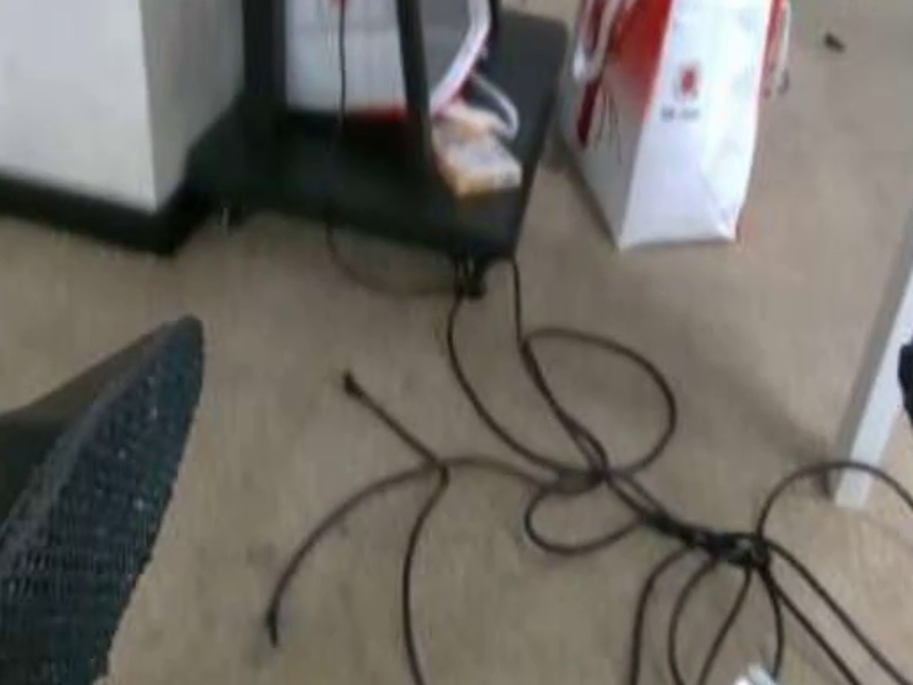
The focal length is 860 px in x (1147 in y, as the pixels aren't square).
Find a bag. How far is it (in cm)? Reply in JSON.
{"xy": [682, 27], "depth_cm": 108.4}
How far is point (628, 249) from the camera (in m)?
1.209
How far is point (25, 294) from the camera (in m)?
0.973
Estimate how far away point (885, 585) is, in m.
0.801
